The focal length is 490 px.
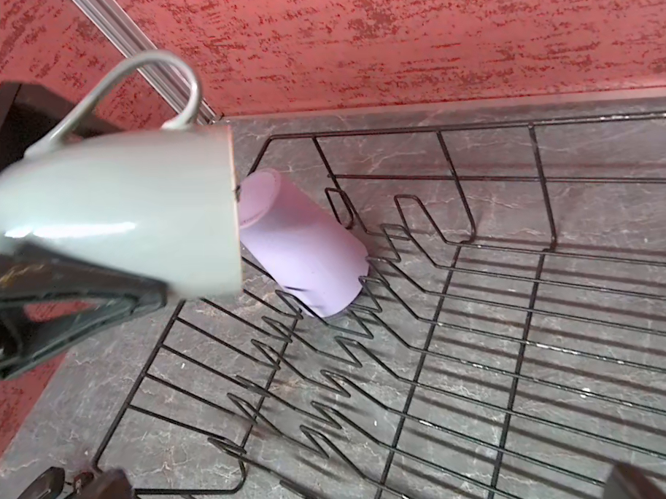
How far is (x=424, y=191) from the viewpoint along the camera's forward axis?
21.09 inches

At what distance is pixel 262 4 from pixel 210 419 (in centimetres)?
46.4

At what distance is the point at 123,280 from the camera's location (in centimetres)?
21.6

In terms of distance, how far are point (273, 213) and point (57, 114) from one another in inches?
7.04

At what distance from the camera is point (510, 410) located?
14.50 inches

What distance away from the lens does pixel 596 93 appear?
0.492 meters

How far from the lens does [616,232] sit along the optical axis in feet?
1.326

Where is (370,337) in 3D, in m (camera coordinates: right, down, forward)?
(0.037, 0.077, 0.474)

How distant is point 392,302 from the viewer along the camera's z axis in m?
0.483

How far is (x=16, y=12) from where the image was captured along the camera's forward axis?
68.1 centimetres

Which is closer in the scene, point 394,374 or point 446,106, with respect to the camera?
point 394,374

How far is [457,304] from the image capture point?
447 mm

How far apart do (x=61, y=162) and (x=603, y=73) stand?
1.636 ft

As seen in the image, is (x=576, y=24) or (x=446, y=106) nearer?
(x=576, y=24)

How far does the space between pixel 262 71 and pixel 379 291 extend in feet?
1.331

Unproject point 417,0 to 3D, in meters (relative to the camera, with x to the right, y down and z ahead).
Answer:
(0.091, -0.248, 0.505)

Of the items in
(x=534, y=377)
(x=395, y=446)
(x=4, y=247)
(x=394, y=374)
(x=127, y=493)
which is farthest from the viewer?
(x=394, y=374)

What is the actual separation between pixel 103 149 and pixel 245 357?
14.11 inches

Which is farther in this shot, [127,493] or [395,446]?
[395,446]

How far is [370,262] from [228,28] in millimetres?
395

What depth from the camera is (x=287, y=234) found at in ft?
1.371

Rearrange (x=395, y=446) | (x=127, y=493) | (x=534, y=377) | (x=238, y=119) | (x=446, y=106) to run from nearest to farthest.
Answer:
(x=127, y=493) → (x=534, y=377) → (x=395, y=446) → (x=446, y=106) → (x=238, y=119)

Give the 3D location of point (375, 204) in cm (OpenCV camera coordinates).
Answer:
(5.1, -5.0, 56.5)
